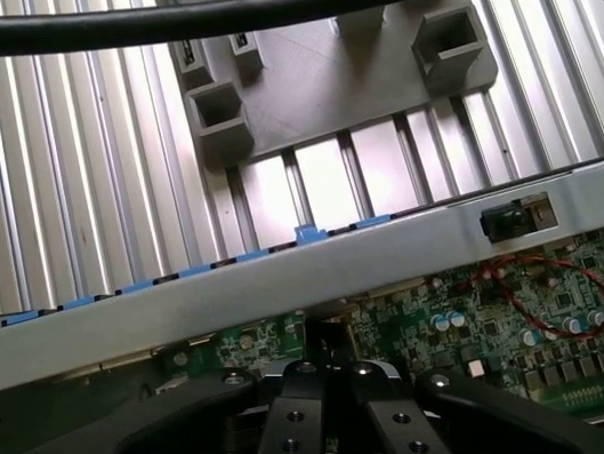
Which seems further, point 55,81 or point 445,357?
point 55,81

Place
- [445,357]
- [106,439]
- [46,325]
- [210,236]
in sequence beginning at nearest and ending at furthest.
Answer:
[106,439] < [46,325] < [445,357] < [210,236]

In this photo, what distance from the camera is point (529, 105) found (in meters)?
0.30

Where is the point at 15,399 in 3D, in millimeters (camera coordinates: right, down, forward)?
(-100, 60, 153)

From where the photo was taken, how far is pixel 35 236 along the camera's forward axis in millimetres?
304

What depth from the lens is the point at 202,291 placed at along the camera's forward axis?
123 mm

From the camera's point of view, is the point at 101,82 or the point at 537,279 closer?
the point at 537,279

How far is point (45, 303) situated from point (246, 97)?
195 millimetres

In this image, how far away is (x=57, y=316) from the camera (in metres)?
0.12

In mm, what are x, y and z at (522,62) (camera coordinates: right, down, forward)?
(150, -112, 306)

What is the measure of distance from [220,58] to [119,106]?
8.0cm

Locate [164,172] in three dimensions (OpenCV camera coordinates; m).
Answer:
(-0.094, -0.038, 0.306)

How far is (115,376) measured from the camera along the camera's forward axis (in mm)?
228

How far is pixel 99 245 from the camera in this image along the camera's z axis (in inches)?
11.86

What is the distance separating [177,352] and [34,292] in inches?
4.44

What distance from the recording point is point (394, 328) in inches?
10.59

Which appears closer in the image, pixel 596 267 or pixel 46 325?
pixel 46 325

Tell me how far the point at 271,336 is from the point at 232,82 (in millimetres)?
154

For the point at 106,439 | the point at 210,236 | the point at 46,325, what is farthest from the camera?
the point at 210,236

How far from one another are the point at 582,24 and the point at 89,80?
347 mm

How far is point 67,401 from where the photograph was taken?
184 mm

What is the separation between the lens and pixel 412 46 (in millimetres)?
300

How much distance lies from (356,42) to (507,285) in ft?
0.60
